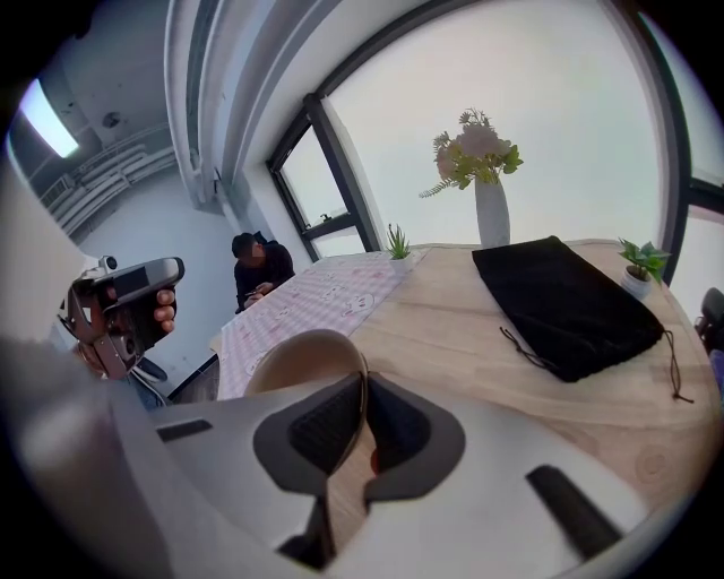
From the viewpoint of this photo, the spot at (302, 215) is 1686 millimetres away.
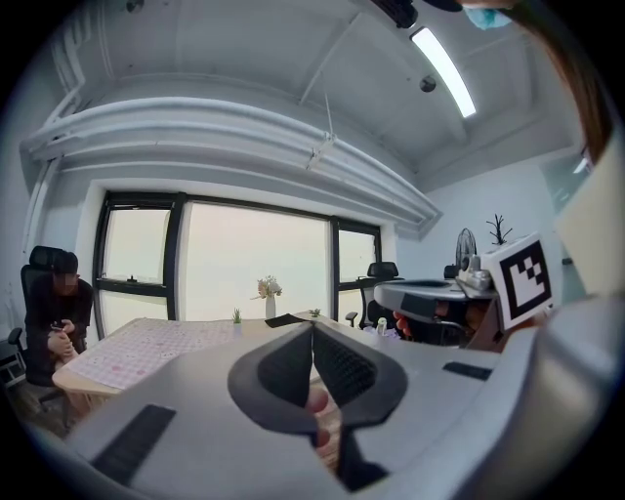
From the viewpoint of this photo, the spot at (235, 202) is 1347 millimetres away.
